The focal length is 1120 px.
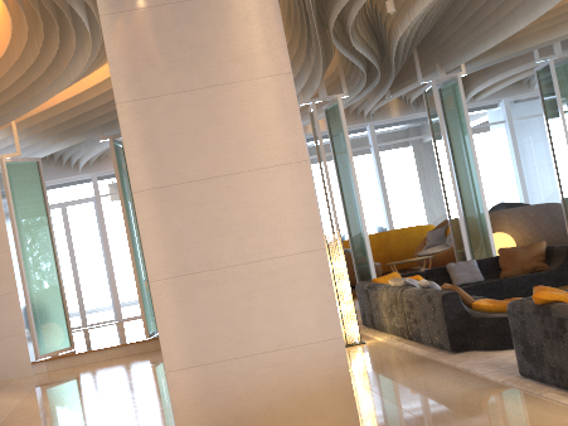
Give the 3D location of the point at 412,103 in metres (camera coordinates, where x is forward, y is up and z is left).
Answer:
(23.84, 2.32, -2.72)

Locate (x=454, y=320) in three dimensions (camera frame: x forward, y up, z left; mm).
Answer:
(10453, -995, -1570)

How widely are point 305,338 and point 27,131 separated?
1144 centimetres

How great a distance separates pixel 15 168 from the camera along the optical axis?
57.6ft

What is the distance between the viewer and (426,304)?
1105 centimetres

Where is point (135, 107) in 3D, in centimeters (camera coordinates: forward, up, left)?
(767, 73, 103)

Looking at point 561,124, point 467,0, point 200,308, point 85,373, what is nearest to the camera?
point 200,308

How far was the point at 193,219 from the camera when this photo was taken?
7.68 meters

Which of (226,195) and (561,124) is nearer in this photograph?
(226,195)

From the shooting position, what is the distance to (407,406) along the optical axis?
27.0ft

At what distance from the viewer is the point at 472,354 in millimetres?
10195

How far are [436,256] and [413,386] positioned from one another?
11906 mm

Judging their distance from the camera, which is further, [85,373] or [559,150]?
[559,150]

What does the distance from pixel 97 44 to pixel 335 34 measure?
339 cm

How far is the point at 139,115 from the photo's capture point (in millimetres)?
7667

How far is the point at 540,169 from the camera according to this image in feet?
85.0

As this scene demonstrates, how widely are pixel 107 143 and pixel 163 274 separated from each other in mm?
12292

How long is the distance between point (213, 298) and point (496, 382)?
2372mm

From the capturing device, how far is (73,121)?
17289 millimetres

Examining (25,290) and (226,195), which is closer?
(226,195)

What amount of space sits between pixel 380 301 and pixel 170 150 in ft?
20.0

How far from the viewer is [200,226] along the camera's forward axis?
25.2 ft

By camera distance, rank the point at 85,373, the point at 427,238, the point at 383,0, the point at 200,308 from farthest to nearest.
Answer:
1. the point at 427,238
2. the point at 85,373
3. the point at 383,0
4. the point at 200,308
